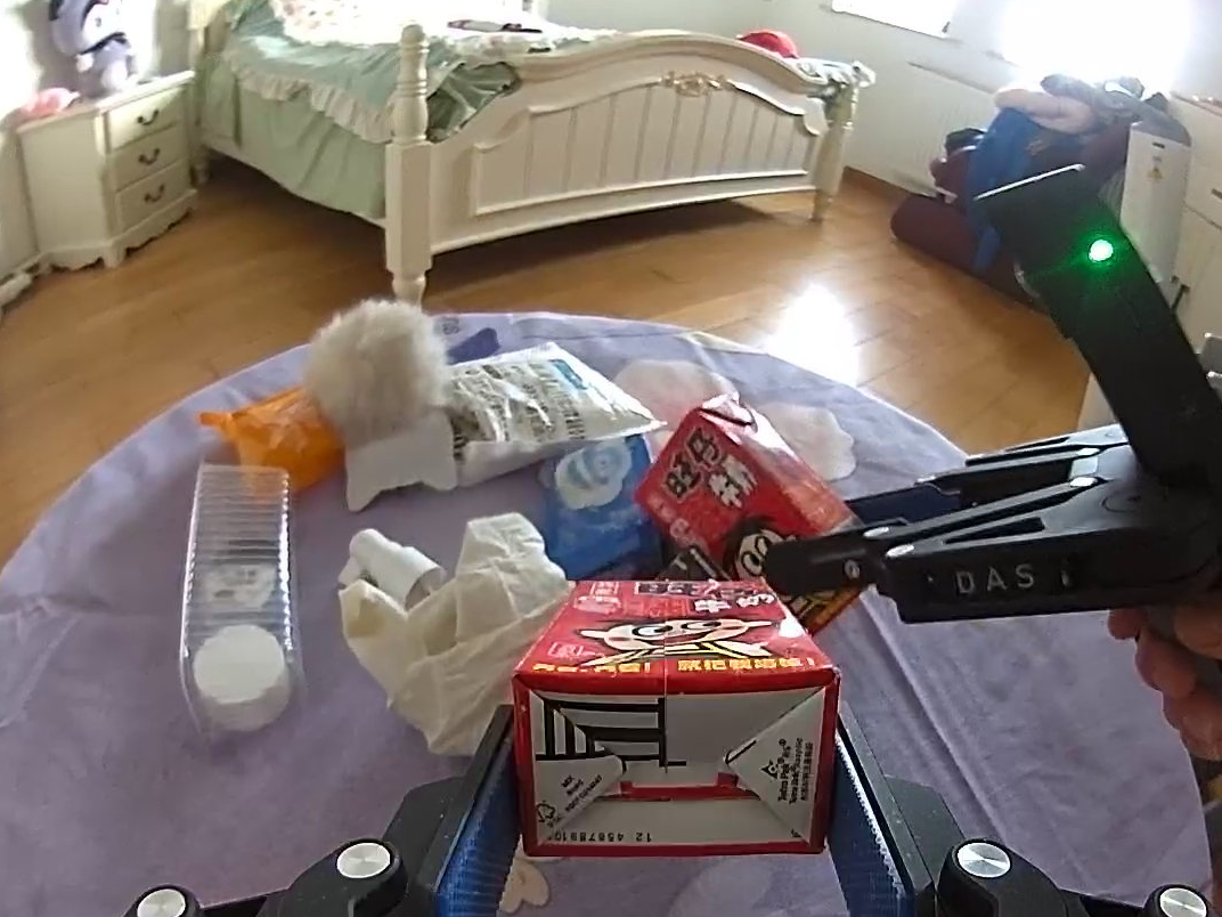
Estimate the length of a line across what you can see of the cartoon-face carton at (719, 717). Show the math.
True size ≈ 4.7 cm
Edges: (513, 722), (836, 715)
Size in pixels = √((836 - 513)² + (722 - 715)²) = 323 px
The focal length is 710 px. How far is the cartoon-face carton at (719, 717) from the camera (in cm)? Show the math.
Distance = focal length × true size / size in pixels = 710 × 4.7 / 323 = 10.3 cm
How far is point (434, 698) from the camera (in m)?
0.20
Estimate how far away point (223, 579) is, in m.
0.23
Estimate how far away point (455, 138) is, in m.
1.28
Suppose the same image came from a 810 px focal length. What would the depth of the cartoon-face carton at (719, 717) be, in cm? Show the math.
Distance = focal length × true size / size in pixels = 810 × 4.7 / 323 = 11.8 cm
